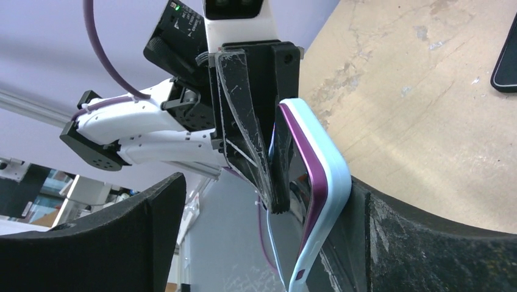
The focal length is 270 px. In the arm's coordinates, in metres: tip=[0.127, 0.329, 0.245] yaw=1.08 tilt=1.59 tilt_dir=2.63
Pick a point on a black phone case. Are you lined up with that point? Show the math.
Black phone case: at (503, 80)
Where the gripper would land if it went straight down: (462, 254)
Gap right in the picture ≈ 0.111 m
Gap up in the picture ≈ 0.138 m
Picture right, in the arm's axes = (cos(yaw), sin(yaw)) = (cos(1.08), sin(1.08)) = (0.471, 0.882)
Picture up, in the arm's axes = (-sin(yaw), cos(yaw)) = (-0.882, 0.471)
Move = gap right × picture right + gap up × picture up = 0.111 × (0.471, 0.882) + 0.138 × (-0.882, 0.471) = (-0.069, 0.163) m
Target = tip + move = (0.127, 0.329) + (-0.069, 0.163) = (0.058, 0.492) m
Length of the move = √((-0.069)² + 0.163²) = 0.177 m
Lined up (within 0.02 m)? 0.177 ≥ 0.02, so no
